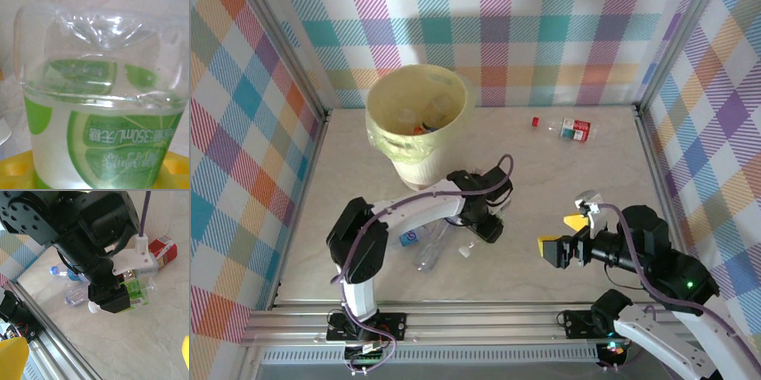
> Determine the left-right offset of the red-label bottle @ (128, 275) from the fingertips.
right: 0.049 m
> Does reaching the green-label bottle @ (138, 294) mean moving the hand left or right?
right
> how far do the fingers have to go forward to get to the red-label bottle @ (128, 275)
0.213 m
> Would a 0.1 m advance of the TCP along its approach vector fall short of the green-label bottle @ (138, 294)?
yes
